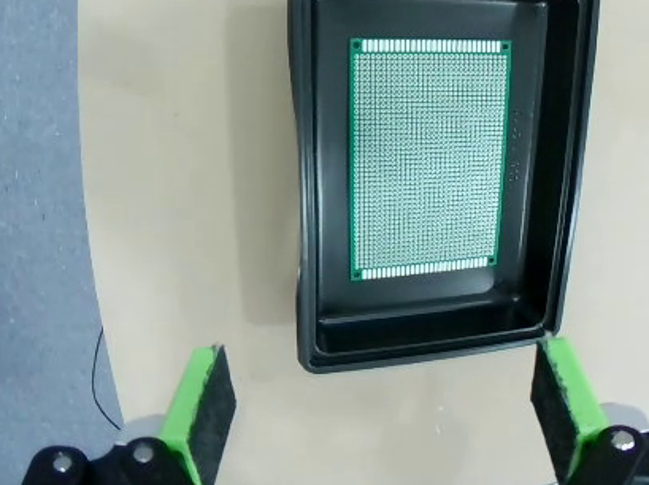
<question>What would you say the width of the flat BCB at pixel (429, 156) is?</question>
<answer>7.8 centimetres</answer>
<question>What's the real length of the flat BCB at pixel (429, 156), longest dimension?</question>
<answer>11.7 centimetres</answer>
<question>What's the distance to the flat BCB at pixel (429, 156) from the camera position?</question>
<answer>27.2 centimetres</answer>
